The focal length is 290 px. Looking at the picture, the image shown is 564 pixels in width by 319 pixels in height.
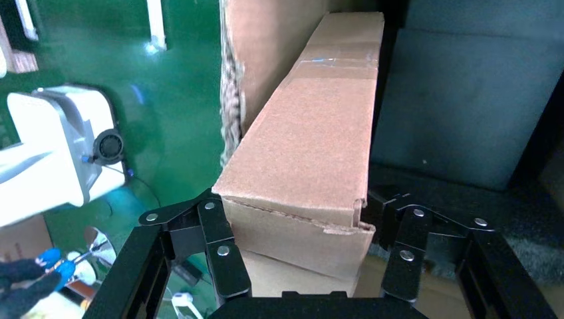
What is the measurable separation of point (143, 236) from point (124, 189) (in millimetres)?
2027

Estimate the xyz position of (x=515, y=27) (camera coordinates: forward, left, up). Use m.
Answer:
(0.279, -0.226, 0.132)

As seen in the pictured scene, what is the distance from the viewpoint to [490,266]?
9.1 cm

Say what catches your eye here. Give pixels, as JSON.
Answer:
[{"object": "small box", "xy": [313, 133]}]

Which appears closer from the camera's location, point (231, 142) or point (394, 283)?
point (394, 283)

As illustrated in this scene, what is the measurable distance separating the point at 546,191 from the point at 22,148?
2086 mm

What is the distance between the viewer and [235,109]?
203mm

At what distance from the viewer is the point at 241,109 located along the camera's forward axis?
205mm

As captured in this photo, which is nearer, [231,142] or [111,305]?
[111,305]

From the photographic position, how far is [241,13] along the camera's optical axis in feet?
0.577

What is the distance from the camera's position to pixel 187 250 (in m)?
0.120

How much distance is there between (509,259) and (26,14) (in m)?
2.409

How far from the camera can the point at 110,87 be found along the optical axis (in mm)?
1630

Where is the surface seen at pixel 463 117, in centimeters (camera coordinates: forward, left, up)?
(33.5, -21.1, 5.4)

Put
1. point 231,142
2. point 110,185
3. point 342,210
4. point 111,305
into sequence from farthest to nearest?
point 110,185 > point 231,142 > point 342,210 > point 111,305

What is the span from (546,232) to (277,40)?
0.330 meters

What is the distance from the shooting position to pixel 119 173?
1.802 m

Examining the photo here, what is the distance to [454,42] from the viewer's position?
1.008ft
